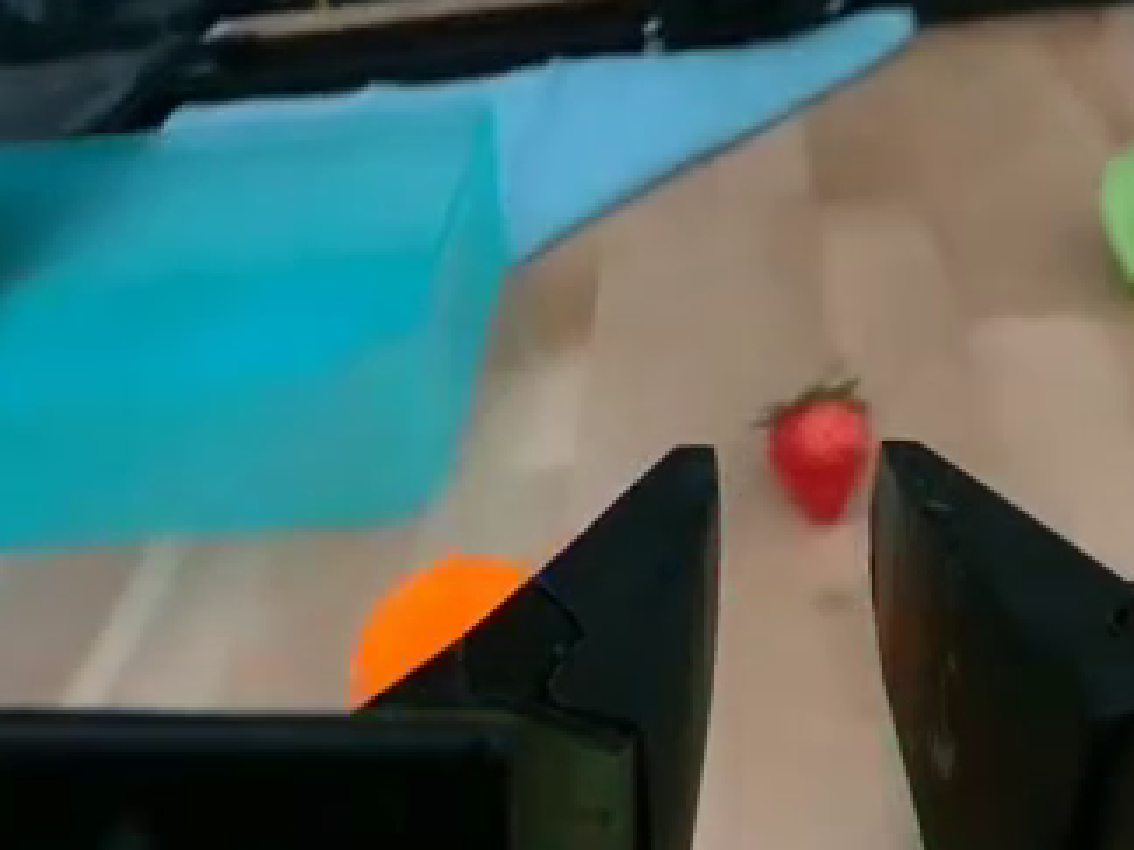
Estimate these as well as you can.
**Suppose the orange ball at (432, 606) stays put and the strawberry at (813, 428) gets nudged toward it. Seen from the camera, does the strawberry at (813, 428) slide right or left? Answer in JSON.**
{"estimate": "left"}

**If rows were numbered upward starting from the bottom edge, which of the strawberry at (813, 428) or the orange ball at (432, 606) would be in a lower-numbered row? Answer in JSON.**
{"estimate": "the orange ball"}

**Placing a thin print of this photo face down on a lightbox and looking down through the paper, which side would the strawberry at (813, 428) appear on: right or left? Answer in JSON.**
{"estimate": "left"}

